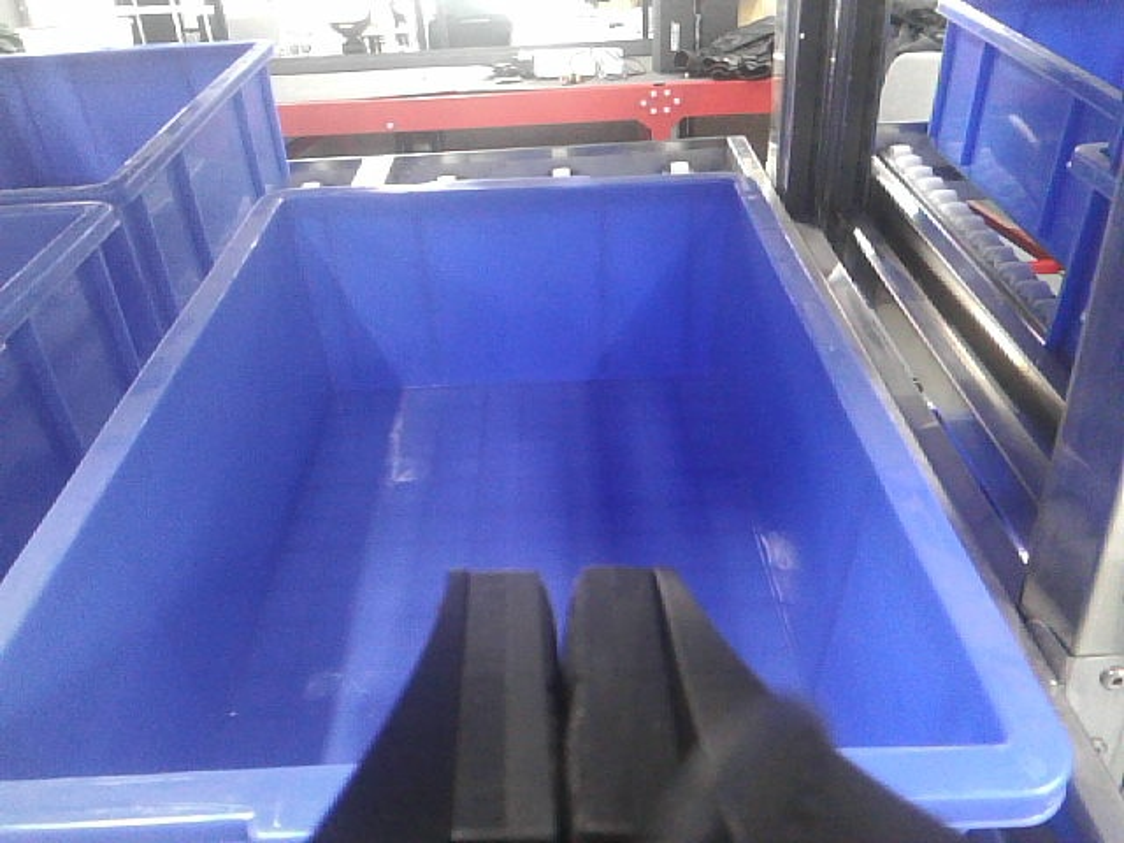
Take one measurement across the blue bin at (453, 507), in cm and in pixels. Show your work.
Real span ≈ 35.0 cm
Opposite edges: (48, 515), (936, 499)
Apparent span = √((936 − 48)² + (515 − 499)²) = 888 px
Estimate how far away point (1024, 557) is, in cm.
50.5
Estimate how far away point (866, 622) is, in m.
0.368
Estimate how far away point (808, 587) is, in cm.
45.1
